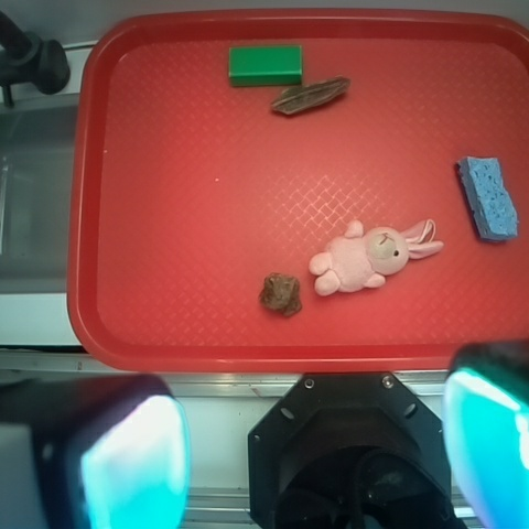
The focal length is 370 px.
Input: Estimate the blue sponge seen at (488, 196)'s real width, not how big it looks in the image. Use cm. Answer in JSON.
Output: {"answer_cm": 3.1}
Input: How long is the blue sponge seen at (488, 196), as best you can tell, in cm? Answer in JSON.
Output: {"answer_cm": 6.8}
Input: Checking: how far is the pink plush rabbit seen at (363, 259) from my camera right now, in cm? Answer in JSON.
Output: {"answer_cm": 26.8}
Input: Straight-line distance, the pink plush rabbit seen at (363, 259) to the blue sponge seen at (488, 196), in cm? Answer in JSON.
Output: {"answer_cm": 11.1}
